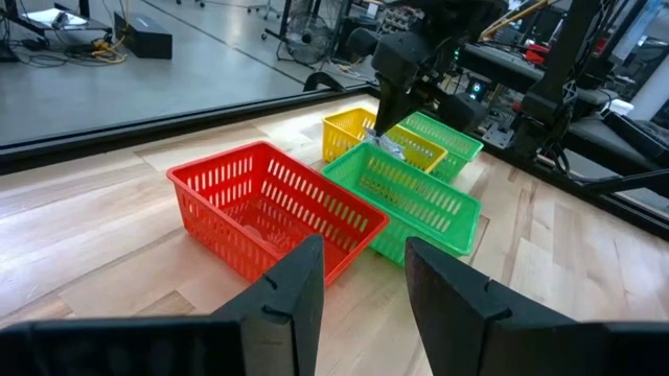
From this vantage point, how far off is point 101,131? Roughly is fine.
15 inches
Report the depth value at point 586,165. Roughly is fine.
28 inches
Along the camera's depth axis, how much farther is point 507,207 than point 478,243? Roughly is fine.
4 inches
